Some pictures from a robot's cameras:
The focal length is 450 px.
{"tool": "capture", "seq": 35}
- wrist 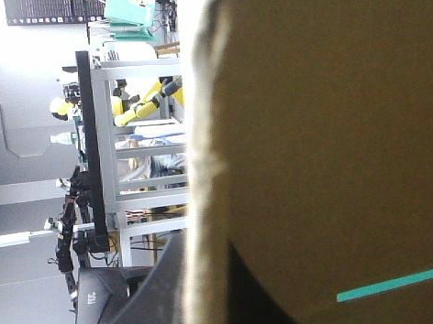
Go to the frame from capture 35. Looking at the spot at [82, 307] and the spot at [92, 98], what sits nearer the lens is the spot at [82, 307].
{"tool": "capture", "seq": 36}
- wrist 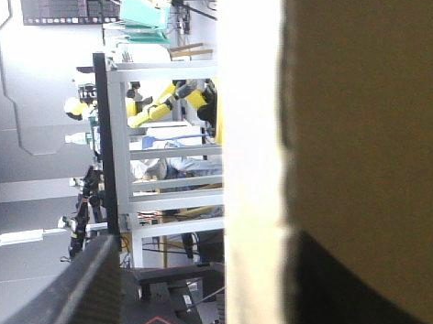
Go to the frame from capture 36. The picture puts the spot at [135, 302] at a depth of 1.47 m.
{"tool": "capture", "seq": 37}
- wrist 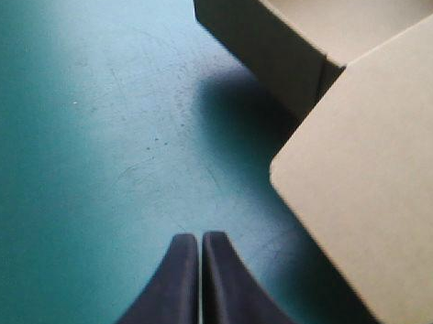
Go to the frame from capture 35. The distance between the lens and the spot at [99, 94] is 1.68 m.
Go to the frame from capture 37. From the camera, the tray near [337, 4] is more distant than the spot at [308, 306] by 0.15 m.
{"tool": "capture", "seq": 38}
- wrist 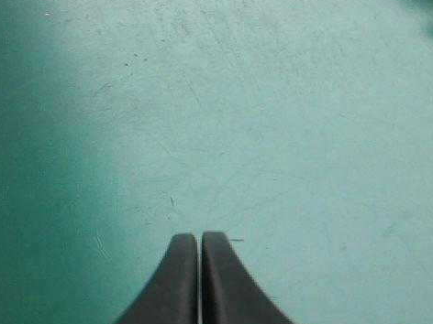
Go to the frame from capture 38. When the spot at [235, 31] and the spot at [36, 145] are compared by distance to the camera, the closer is the spot at [36, 145].
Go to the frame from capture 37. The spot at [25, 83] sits 0.48 m from the camera.
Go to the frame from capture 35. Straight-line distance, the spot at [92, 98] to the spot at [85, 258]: 0.69 m.
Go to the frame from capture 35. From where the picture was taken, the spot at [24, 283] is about 3.39 m away.
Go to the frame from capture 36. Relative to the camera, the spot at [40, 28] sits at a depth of 4.49 m.
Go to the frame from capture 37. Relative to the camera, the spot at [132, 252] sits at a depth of 0.34 m.
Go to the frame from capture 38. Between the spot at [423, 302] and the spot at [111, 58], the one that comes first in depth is the spot at [423, 302].
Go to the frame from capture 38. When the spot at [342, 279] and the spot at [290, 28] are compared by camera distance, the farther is the spot at [290, 28].
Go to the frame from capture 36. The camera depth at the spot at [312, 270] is 0.10 m.
